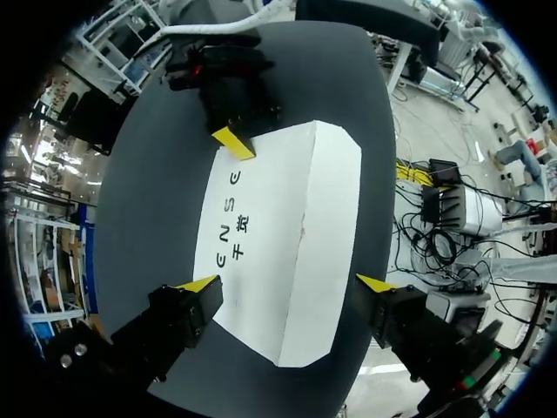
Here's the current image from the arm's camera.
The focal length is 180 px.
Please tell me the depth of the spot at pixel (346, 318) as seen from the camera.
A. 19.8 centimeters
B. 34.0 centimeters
A.
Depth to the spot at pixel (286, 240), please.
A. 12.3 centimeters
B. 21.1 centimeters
A.
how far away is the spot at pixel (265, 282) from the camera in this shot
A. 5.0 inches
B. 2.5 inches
A.
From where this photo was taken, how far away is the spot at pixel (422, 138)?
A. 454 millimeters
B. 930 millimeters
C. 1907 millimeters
B.
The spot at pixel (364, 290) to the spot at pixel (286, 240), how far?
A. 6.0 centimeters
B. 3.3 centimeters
A.
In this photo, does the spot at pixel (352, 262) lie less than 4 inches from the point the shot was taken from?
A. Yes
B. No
B.
